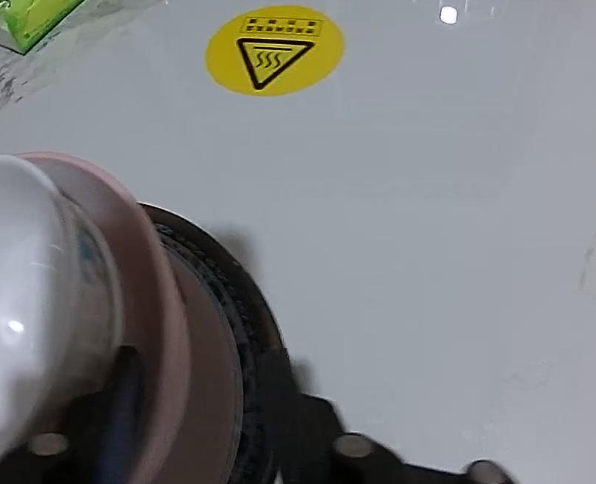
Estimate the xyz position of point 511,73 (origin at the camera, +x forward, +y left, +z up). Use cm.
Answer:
(26.5, -14.9, 10.9)

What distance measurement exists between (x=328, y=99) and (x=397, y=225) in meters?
0.09

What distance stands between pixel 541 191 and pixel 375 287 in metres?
0.11

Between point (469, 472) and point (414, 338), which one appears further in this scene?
point (414, 338)

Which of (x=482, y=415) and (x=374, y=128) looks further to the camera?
(x=374, y=128)

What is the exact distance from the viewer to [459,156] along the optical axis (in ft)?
0.79

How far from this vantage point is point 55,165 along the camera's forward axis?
124 millimetres

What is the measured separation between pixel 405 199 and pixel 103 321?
0.17 meters

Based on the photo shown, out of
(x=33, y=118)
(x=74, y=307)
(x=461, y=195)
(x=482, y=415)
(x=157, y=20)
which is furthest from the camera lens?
(x=157, y=20)

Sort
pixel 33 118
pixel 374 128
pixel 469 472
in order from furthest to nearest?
pixel 33 118
pixel 374 128
pixel 469 472

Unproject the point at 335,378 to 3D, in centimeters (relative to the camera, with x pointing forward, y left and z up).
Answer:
(19.9, -1.9, -6.2)

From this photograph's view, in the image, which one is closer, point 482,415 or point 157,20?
point 482,415

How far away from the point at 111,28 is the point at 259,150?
20.0 centimetres

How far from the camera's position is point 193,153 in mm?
260

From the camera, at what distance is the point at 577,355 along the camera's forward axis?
190 millimetres

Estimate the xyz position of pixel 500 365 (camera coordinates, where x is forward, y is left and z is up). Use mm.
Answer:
(194, -98, -57)

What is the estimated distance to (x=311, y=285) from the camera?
0.22 m

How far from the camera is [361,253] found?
224 mm

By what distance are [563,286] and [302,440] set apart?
0.19m

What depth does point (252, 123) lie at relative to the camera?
0.27 meters

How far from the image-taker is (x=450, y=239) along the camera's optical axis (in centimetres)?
22.2

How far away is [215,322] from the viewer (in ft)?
0.57

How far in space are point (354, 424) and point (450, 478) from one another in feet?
0.39
